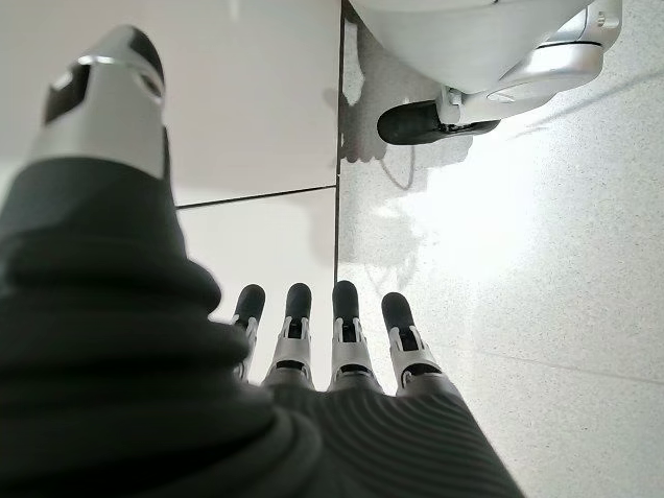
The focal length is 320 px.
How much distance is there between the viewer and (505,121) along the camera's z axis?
55.2cm

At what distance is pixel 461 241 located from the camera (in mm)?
614

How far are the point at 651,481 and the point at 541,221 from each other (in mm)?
499

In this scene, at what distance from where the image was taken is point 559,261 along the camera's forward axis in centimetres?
58.4

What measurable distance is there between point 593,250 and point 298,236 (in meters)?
0.48

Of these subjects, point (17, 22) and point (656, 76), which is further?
point (656, 76)

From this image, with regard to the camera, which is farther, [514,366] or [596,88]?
[514,366]

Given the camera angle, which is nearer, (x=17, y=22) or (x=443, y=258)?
(x=17, y=22)

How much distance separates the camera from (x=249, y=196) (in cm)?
31.0

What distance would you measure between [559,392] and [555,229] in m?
0.29

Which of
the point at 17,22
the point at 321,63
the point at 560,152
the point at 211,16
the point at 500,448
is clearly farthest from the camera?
the point at 500,448

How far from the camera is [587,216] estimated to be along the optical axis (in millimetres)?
558

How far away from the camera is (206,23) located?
22.8cm

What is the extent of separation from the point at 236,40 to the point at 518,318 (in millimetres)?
617

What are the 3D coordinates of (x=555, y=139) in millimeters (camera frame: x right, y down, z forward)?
(347, -173, 541)

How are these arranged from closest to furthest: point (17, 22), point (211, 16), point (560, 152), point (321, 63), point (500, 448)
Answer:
1. point (17, 22)
2. point (211, 16)
3. point (321, 63)
4. point (560, 152)
5. point (500, 448)

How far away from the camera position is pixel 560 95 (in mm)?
525

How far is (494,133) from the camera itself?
56.0cm

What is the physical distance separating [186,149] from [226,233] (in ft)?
0.27

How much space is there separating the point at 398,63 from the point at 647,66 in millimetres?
346

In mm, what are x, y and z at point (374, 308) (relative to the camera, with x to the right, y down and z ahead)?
(85, 121, 692)

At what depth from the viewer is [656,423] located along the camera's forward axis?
0.61 metres

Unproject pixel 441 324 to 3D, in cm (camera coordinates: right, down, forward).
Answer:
(20.7, 14.2, 66.1)
